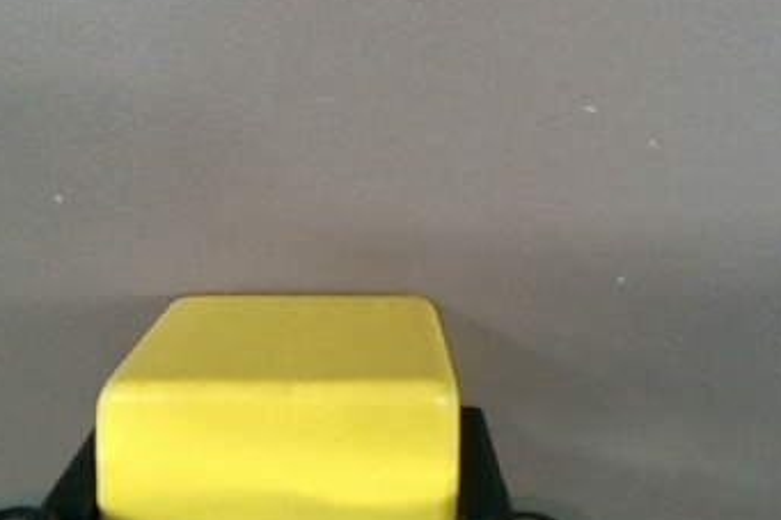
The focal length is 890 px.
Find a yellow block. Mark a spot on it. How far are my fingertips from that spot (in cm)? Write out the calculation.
Where the fingertips would meet: at (300, 456), depth ≈ 16.4 cm
Yellow block: at (278, 434), depth ≈ 11.9 cm
Forward = object depth - fingertip depth = 11.9 - 16.4 = -4.5 cm
Right of the fingertips ≈ 0.0 cm
Down from the fingertips ≈ -2.0 cm
Total distance = √(forward² + right² + down²) = √((-4.5)² + 0.0² + (-2.0)²) = 4.9 cm
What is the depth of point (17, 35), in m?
0.167
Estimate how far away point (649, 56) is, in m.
0.161
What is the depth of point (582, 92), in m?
0.162
